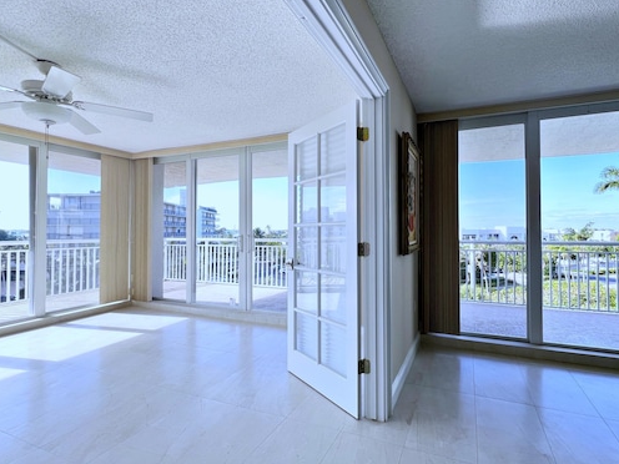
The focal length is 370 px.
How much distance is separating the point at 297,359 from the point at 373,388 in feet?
2.75

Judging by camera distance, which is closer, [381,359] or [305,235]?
[381,359]

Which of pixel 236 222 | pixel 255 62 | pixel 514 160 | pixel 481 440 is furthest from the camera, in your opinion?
pixel 236 222

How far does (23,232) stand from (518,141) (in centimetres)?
573

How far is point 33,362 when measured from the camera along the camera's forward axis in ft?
11.1

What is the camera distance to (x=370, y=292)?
91.3 inches

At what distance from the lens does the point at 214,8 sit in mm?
1955

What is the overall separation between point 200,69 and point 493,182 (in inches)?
135

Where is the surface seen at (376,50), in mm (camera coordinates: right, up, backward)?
(386, 1036, -2055)

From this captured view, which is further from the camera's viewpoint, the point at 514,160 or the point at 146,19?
the point at 514,160

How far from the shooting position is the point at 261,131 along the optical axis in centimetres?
431

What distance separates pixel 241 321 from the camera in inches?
186

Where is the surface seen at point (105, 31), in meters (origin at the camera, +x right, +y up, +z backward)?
(-1.19, 1.18, -2.23)

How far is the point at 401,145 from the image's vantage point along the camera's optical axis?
275cm

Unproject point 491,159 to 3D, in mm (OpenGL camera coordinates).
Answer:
(2288, 919, -4448)

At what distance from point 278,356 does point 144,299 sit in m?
3.00

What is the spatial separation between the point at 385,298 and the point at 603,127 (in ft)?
9.99

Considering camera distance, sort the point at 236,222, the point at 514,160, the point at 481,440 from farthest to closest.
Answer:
the point at 236,222
the point at 514,160
the point at 481,440

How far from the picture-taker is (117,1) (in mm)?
1953

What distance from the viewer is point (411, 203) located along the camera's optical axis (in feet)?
9.57

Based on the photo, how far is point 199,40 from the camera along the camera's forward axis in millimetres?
2281

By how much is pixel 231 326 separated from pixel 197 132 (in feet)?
7.57
